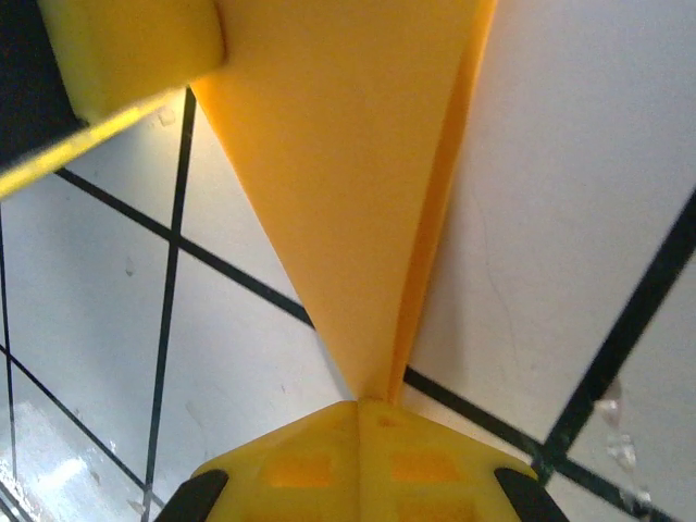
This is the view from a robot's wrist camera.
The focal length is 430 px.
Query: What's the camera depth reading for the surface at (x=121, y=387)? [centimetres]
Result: 15
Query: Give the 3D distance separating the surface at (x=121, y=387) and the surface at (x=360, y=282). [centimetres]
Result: 11
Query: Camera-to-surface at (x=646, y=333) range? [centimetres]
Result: 6
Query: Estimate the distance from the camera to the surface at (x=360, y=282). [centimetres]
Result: 9
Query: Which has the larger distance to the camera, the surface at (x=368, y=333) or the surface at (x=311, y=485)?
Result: surface at (x=368, y=333)
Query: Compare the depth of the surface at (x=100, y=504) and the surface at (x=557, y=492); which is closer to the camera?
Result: surface at (x=557, y=492)
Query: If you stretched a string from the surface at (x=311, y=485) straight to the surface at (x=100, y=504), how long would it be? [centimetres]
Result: 17
